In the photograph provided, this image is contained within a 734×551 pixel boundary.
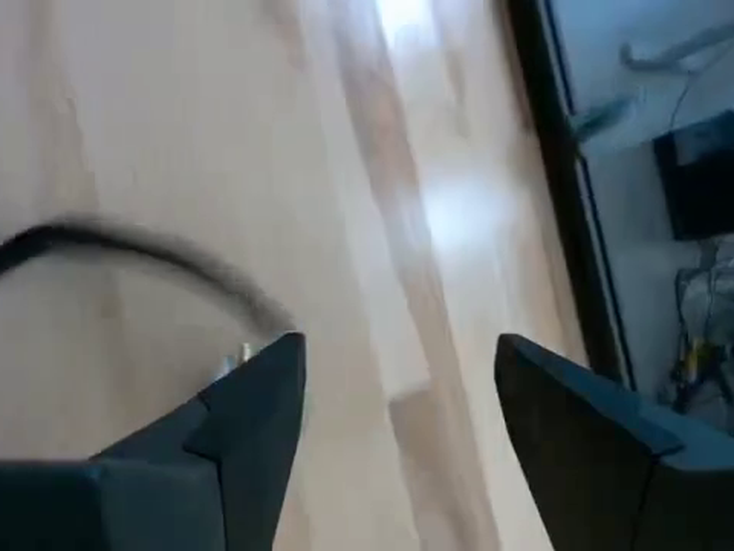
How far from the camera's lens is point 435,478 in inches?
9.00

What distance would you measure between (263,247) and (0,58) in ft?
0.327

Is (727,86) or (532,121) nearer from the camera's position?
(532,121)

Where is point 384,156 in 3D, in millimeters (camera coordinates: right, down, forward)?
(8, -56, 234)

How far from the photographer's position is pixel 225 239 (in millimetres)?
184

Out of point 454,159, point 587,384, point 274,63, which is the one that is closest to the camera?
point 587,384

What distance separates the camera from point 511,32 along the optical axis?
0.305 metres

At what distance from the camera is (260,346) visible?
187mm

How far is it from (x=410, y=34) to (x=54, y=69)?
166 mm

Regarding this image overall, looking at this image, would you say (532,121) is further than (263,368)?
Yes

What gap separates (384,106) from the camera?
0.780ft

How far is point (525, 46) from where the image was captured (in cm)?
31.0

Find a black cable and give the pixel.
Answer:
(68, 234)

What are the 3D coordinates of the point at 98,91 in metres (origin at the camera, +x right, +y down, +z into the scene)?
(-0.089, -0.061, 0.164)

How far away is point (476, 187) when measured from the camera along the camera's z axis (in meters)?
0.270

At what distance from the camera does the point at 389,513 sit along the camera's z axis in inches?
8.31

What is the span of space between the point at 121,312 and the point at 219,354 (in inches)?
1.40
